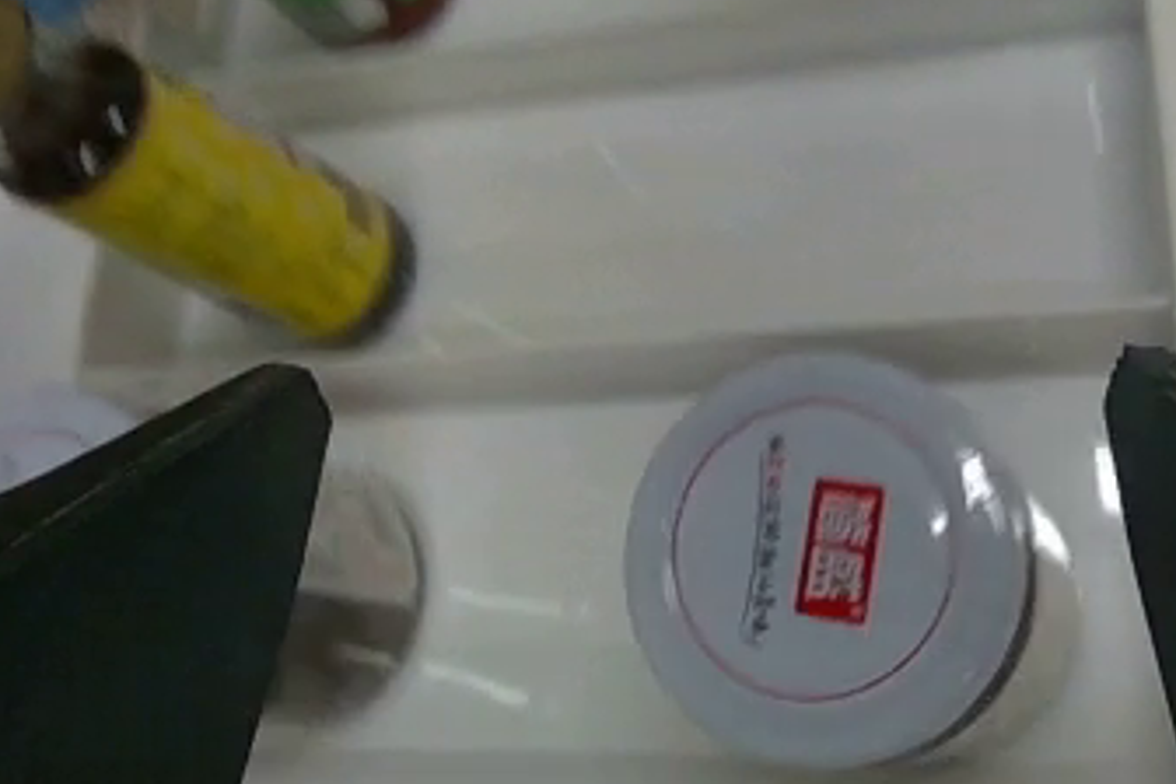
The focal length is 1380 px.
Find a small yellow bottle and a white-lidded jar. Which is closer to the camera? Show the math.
Small yellow bottle: pixel (110, 145), depth ≈ 26.6 cm
White-lidded jar: pixel (848, 582), depth ≈ 20.1 cm
Comparison: 20.1 < 26.6
Answer: white-lidded jar
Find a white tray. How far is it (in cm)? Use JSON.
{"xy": [687, 145], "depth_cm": 35.0}
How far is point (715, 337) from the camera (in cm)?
31.8
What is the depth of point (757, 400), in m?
0.215
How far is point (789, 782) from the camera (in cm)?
28.9
